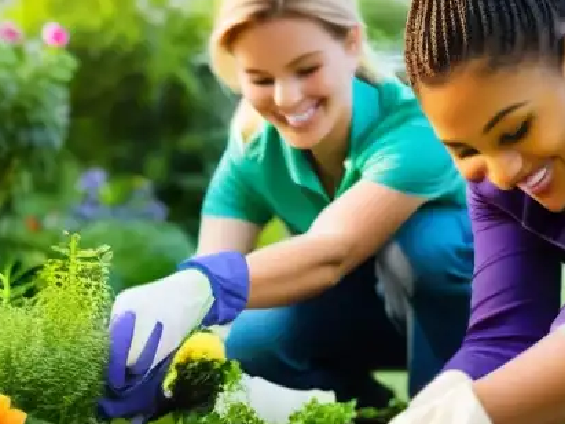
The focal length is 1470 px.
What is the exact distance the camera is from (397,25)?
10232 millimetres

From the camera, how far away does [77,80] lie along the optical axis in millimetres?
8392

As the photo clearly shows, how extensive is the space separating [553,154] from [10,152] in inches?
190

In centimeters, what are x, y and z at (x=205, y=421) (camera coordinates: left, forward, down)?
(12, 226, 32)

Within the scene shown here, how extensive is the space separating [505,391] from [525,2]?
711 mm

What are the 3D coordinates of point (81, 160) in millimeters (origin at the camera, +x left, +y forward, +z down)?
(1127, 8430, -289)

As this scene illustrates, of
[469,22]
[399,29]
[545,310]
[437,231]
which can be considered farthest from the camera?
[399,29]

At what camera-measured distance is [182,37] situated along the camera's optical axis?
8.48 metres

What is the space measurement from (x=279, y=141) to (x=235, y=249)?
252 mm

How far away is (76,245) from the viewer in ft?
6.76

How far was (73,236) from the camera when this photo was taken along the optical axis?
2.01 meters

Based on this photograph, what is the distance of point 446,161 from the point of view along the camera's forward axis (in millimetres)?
2973

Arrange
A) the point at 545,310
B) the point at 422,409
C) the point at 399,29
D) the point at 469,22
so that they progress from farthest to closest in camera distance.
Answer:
the point at 399,29 > the point at 545,310 > the point at 469,22 > the point at 422,409

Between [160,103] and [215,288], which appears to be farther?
[160,103]

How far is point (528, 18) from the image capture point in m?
2.00

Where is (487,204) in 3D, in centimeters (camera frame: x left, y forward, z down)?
(-34, 242, -1)

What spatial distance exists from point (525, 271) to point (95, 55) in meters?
6.29

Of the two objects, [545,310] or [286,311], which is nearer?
[545,310]

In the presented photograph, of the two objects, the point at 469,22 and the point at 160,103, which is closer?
the point at 469,22

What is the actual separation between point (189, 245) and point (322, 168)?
375 cm

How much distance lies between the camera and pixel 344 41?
291cm

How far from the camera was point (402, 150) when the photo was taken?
285 cm

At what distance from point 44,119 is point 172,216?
1.97 m
